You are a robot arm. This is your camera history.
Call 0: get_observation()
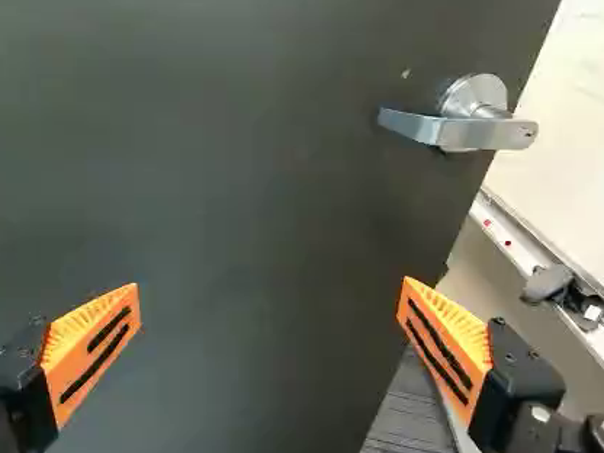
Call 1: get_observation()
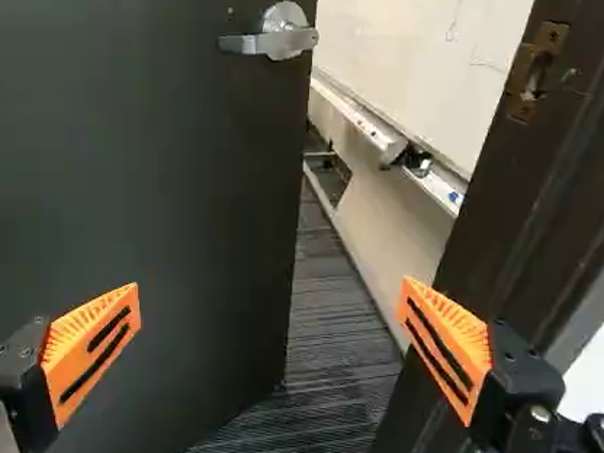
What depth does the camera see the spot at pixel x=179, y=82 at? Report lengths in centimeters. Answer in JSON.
{"result_cm": 46.0}
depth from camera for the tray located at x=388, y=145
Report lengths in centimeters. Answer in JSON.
{"result_cm": 97.3}
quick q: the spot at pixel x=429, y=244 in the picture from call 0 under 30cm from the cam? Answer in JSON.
{"result": false}
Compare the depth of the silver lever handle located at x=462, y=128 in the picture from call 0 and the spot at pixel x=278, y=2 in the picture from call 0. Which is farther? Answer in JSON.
{"result": "silver lever handle located at x=462, y=128 in the picture from call 0"}
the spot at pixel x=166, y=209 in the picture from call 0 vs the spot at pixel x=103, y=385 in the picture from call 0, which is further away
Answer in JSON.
{"result": "spot at pixel x=103, y=385 in the picture from call 0"}
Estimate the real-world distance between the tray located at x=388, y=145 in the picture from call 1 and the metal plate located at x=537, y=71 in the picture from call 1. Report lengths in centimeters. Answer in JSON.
{"result_cm": 71.5}
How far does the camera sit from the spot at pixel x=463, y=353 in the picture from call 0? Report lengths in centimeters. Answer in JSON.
{"result_cm": 13.6}
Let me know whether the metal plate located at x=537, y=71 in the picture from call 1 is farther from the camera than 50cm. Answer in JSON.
{"result": false}
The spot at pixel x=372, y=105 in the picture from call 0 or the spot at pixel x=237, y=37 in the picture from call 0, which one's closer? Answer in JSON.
{"result": "spot at pixel x=237, y=37 in the picture from call 0"}
